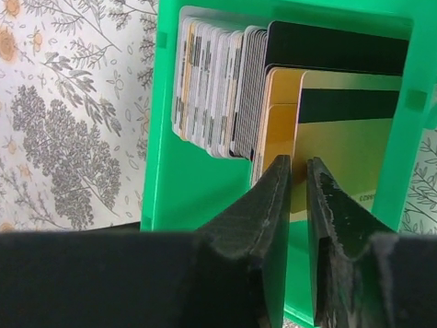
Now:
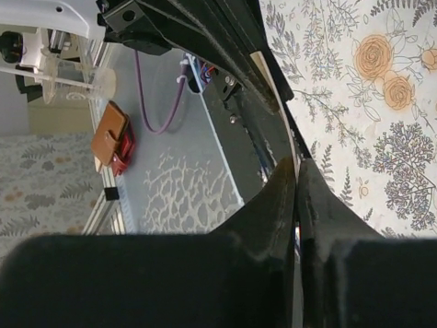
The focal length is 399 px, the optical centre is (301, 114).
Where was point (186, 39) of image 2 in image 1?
moved
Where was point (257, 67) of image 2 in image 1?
moved
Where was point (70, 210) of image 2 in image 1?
out of view
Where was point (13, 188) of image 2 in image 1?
out of view
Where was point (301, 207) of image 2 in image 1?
on the gripper
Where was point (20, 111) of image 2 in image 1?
out of view
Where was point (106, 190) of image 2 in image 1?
out of view
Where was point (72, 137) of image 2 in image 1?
out of view
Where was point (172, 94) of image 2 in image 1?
out of view
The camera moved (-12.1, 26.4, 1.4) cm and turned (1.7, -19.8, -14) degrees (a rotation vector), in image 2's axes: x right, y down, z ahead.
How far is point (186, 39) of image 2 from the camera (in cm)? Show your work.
In image 1: it moved, so can't triangulate
Depth by eye ≈ 18.1 cm
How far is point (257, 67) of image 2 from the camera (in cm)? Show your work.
In image 1: it moved, so can't triangulate
Depth by eye ≈ 14.6 cm
